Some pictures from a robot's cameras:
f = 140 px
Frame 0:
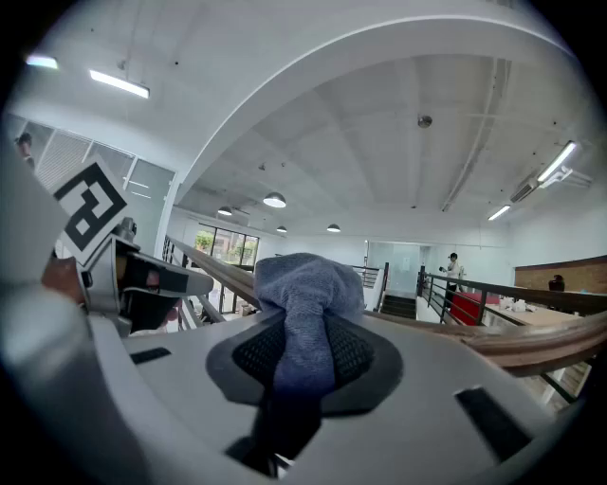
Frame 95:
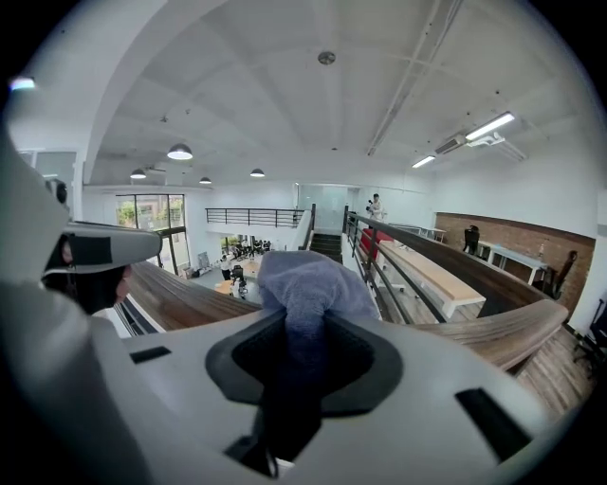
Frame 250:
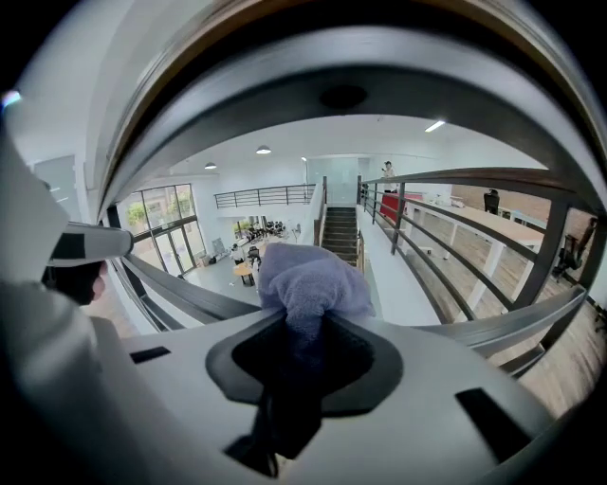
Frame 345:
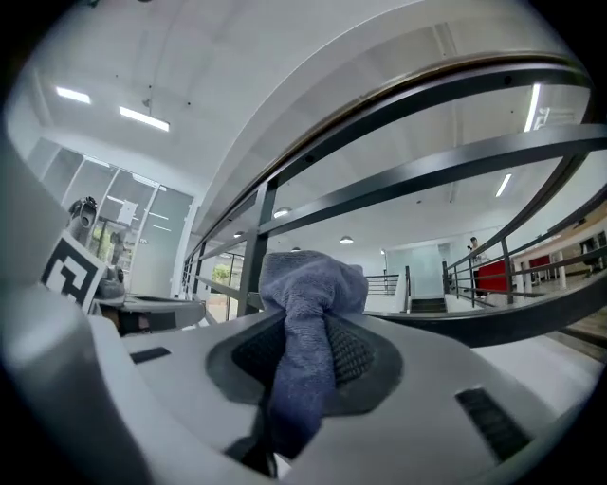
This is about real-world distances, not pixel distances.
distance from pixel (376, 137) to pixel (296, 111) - 1.85 m
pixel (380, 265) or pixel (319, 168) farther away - Pixel (380, 265)
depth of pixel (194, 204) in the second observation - 6.69 m
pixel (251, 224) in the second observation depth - 7.09 m
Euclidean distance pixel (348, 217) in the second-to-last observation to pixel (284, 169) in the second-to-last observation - 3.65 m
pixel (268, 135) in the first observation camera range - 2.84 m
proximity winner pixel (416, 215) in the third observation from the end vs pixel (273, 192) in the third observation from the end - Pixel (416, 215) in the third observation from the end
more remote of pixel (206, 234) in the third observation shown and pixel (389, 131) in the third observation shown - Pixel (206, 234) in the third observation shown
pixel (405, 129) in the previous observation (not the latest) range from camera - 4.05 m
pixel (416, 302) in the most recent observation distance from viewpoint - 4.16 m
